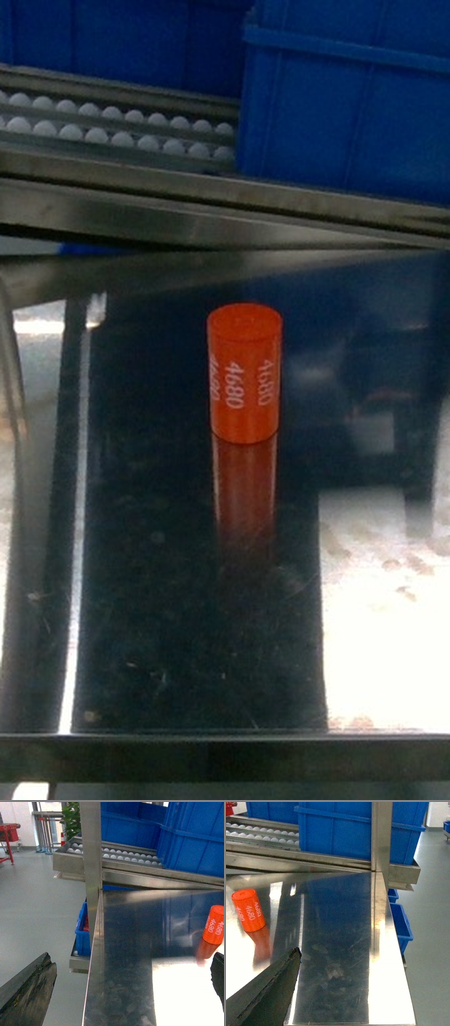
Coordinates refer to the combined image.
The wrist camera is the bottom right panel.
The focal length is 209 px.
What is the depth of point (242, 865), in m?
0.76
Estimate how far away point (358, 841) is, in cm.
79.5
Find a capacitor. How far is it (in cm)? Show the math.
Pixel: (248, 910)
Edges: (241, 889), (257, 930)
Span in pixels = sqrt((257 - 241)^2 + (930 - 889)^2) = 44 px
Real span ≈ 9.4 cm
Depth = focal length * real span / span in pixels = 209 * 9.4 / 44 = 44.7 cm
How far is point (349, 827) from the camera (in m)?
0.77
